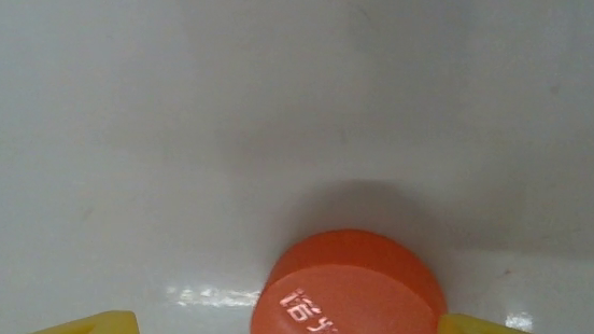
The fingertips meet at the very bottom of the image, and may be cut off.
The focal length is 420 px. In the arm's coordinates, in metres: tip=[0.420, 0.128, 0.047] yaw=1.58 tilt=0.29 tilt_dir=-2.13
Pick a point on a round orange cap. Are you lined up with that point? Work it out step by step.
Round orange cap: at (349, 309)
Going straight down, the gripper lands at: (298, 302)
Gap right in the image ~ 0.012 m
Gap up in the image ~ 0.000 m
Image right, in the arm's axes = (cos(yaw), sin(yaw)) = (cos(1.58), sin(1.58)) = (-0.009, 1.000)
Image up, in the arm's axes = (-sin(yaw), cos(yaw)) = (-1.000, -0.009)
Move = gap right * image right + gap up * image up = 0.012 * (-0.009, 1.000) + 0.000 * (-1.000, -0.009) = (0.000, 0.012) m
New position = tip + move = (0.420, 0.128) + (0.000, 0.012) = (0.420, 0.140) m
Distance to move = sqrt(0.000**2 + 0.012**2) = 0.012 m
Lined up (within 0.02 m)? 0.012 < 0.02, so yes
